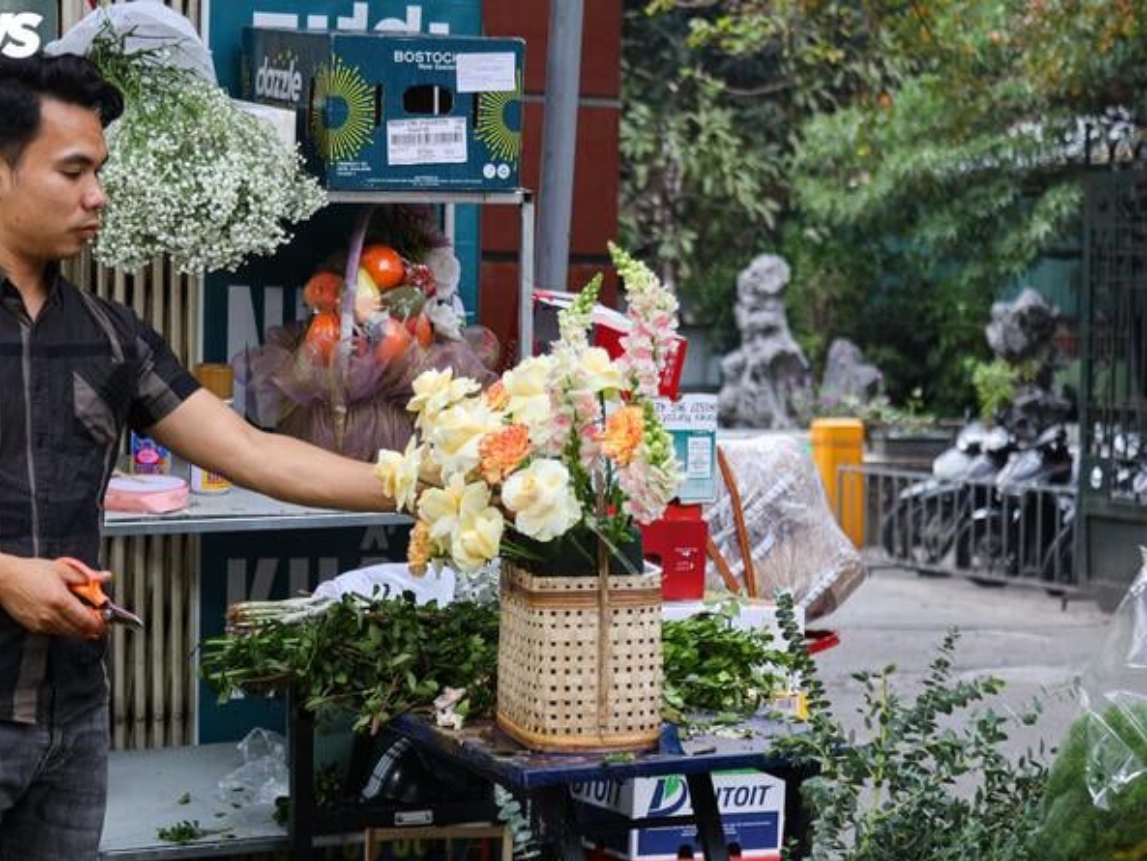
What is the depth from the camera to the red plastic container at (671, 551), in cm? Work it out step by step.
Edges: (676, 501), (676, 602)
Real size across the view: about 25.1 cm
Apparent size = 602 - 501 = 101 px
Focal length: about 2030 px
Depth = focal length * real size / apparent size = 2030 * 25.1 / 101 = 504.5 cm
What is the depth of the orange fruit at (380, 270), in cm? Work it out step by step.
Edges: (383, 244), (383, 290)
Real size across the view: about 11.9 cm
Apparent size = 290 - 244 = 46 px
Depth = focal length * real size / apparent size = 2030 * 11.9 / 46 = 525.2 cm
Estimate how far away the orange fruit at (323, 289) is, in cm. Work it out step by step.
Edges: (323, 271), (323, 311)
Real size across the view: about 10.5 cm
Apparent size = 311 - 271 = 40 px
Depth = focal length * real size / apparent size = 2030 * 10.5 / 40 = 532.9 cm
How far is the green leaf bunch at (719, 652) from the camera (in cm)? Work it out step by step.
Edges: (663, 658), (791, 658)
Real size across the view: about 26.2 cm
Apparent size = 791 - 663 = 128 px
Depth = focal length * real size / apparent size = 2030 * 26.2 / 128 = 415.5 cm
